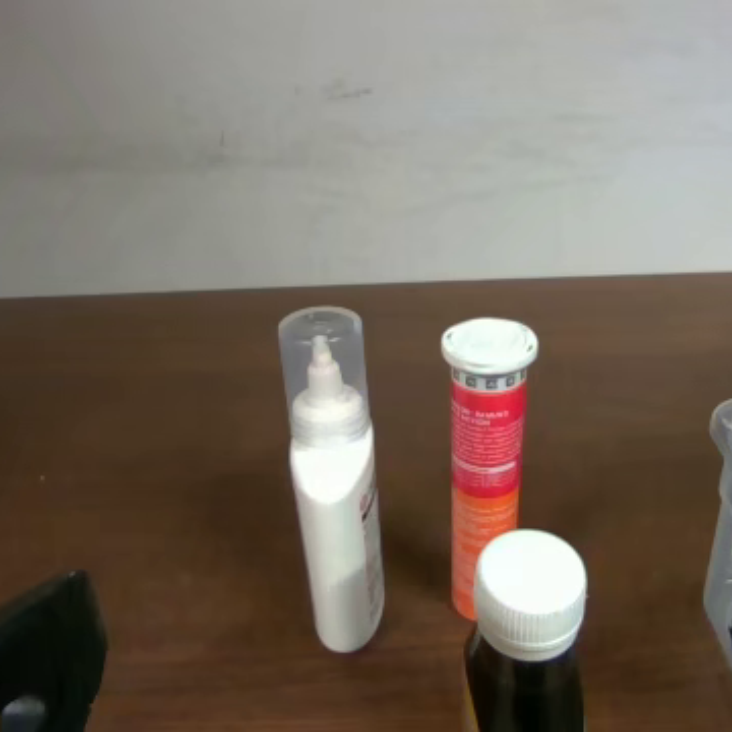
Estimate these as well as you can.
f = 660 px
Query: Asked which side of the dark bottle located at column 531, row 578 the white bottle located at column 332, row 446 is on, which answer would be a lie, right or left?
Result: right
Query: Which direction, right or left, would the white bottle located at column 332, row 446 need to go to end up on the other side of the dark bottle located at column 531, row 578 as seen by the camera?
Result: right
